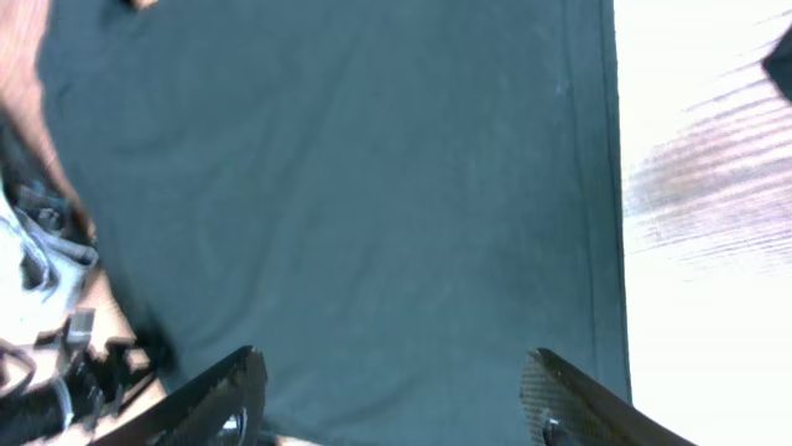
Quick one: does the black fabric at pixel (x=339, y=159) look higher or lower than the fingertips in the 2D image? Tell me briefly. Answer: The black fabric at pixel (x=339, y=159) is higher in the 2D image.
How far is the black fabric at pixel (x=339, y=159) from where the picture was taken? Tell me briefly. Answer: 0.319 m.
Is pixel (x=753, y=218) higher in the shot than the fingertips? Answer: Yes.
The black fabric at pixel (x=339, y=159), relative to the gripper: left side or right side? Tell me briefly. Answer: I'm going with left.
